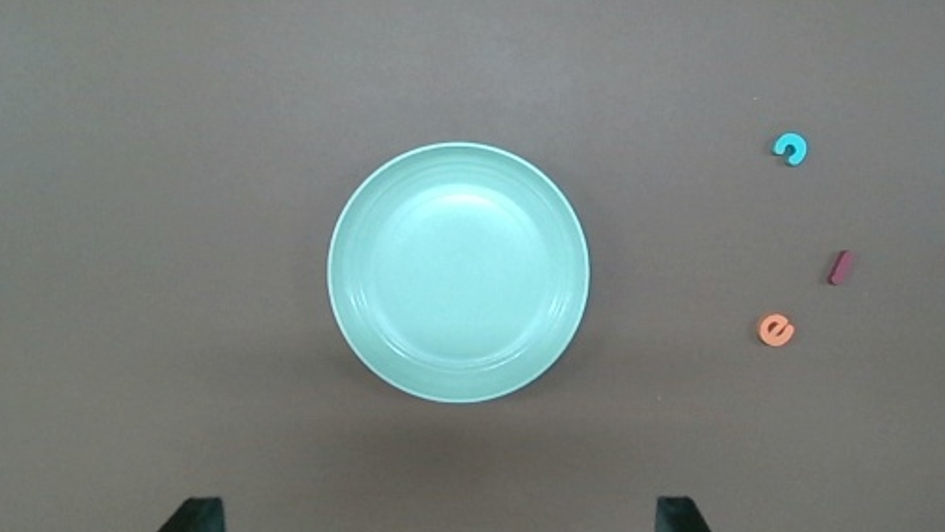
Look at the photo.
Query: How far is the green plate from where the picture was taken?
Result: 22 in
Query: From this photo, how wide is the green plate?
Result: 8 in
